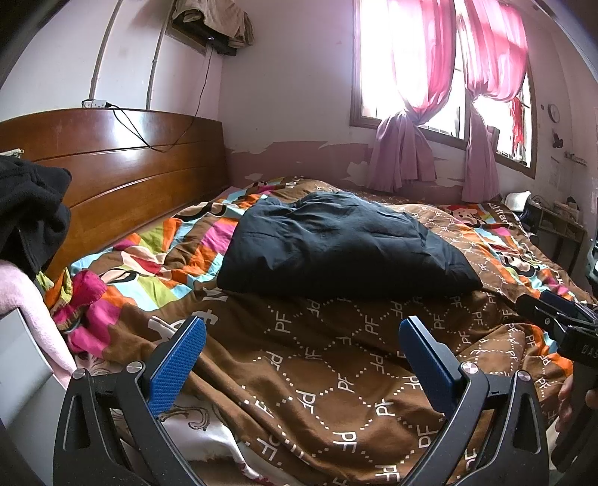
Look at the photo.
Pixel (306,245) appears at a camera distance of 0.368 m.
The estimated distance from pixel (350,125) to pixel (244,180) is 0.810 m.
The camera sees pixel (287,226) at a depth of 0.422 m.
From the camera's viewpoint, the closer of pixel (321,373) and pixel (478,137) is pixel (321,373).
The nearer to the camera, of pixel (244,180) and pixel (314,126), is pixel (314,126).
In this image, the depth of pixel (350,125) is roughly 1.288 m.
